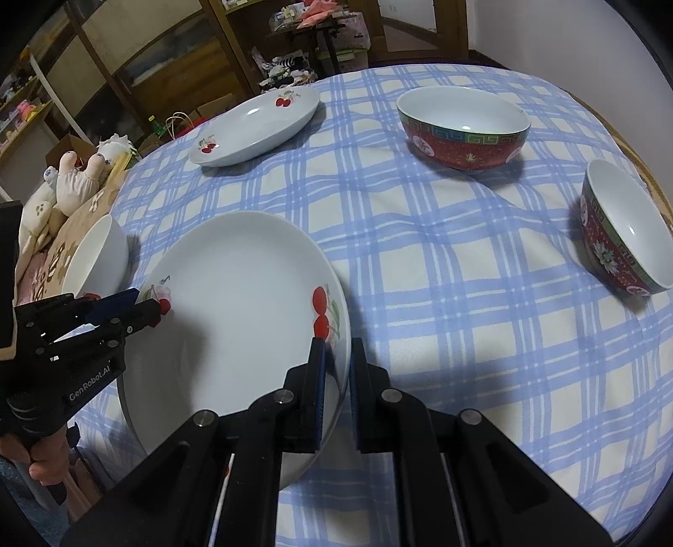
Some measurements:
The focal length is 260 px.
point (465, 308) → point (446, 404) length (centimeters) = 5.7
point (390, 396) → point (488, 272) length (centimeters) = 11.0
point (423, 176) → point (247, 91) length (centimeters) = 133.1
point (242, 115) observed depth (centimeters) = 33.2
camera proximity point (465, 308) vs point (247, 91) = point (465, 308)
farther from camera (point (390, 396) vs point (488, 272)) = point (488, 272)
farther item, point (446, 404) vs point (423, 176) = point (423, 176)
